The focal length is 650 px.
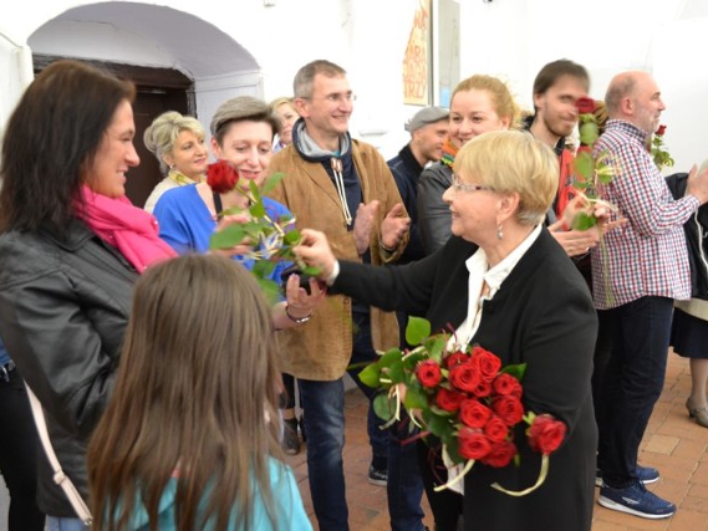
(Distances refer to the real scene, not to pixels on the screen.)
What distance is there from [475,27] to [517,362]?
24.7ft

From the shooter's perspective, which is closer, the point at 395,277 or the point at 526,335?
the point at 526,335

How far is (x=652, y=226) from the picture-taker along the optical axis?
3.06m

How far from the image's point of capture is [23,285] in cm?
145

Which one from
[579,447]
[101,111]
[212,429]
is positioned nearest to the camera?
[212,429]

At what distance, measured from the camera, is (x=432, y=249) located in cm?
273

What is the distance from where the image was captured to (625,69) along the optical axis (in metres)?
9.29

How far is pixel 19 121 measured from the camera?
1.53 meters

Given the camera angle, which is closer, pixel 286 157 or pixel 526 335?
pixel 526 335

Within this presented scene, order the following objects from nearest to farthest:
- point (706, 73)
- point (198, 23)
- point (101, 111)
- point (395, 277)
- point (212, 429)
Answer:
point (212, 429) → point (101, 111) → point (395, 277) → point (198, 23) → point (706, 73)

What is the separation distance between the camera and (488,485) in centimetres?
194

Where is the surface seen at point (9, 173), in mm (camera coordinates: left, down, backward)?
(805, -215, -1530)

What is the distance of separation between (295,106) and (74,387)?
6.13 ft

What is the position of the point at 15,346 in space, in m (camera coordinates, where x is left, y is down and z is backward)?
(0.76, 0.18, -1.48)

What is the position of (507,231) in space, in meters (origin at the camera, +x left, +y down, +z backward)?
(-0.46, -0.10, -1.98)

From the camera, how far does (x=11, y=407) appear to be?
2550mm

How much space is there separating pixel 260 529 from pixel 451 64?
287 inches

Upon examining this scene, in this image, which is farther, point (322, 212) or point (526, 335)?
point (322, 212)

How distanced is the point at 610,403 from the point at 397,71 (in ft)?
12.5

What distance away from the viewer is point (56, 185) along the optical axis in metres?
1.52

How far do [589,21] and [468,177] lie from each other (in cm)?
863

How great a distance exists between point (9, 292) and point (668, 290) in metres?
2.79

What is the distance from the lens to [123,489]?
1190 mm
